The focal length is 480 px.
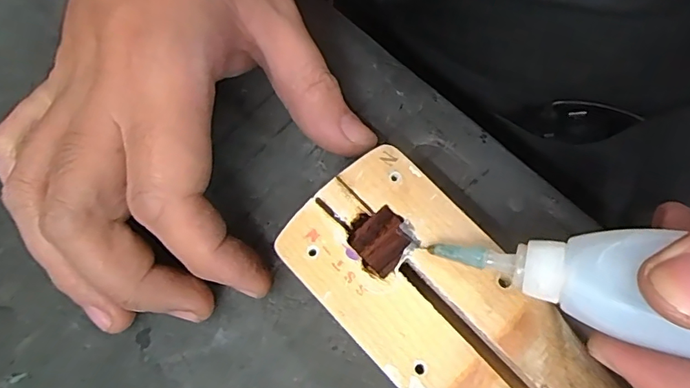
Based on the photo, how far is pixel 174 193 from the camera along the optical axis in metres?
0.16

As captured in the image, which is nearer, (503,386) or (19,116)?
(503,386)

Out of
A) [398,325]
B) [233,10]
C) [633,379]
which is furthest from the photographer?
[233,10]

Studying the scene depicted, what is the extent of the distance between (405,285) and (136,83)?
109mm

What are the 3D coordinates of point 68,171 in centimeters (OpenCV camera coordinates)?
(-8.7, -0.7, 16.0)

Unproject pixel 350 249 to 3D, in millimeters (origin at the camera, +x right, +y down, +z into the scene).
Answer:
(2, 19, 164)

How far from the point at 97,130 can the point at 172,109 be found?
27 millimetres

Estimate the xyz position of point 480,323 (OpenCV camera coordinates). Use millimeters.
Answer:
(43, 41, 152)

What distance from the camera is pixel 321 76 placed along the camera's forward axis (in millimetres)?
191

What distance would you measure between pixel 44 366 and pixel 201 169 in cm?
9.8

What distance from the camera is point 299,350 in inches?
7.12

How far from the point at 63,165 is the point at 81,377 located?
0.08 m

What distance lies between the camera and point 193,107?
0.16 meters

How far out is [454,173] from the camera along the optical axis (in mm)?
198

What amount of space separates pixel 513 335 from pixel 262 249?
9.9 centimetres

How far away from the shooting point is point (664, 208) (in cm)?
15.0

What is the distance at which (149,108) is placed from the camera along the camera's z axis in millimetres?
159

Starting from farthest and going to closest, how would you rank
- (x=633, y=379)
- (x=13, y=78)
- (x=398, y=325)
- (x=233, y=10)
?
(x=13, y=78), (x=233, y=10), (x=398, y=325), (x=633, y=379)

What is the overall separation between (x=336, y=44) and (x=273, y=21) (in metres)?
0.04

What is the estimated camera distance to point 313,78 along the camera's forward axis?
0.620 feet

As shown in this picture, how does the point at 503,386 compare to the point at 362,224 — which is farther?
the point at 362,224

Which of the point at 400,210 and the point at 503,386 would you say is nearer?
the point at 503,386

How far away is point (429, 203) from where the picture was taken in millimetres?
167
